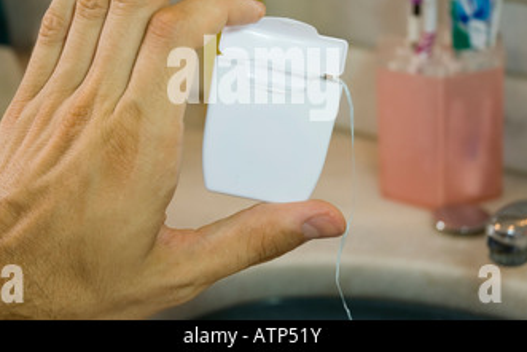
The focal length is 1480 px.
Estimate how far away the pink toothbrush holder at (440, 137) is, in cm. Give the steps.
Endpoints: (435, 56), (435, 209)
Real size ~ 10.1 cm
Size in pixels = 209 - 56 = 153 px
Depth = focal length * real size / size in pixels = 1480 * 10.1 / 153 = 97.7 cm
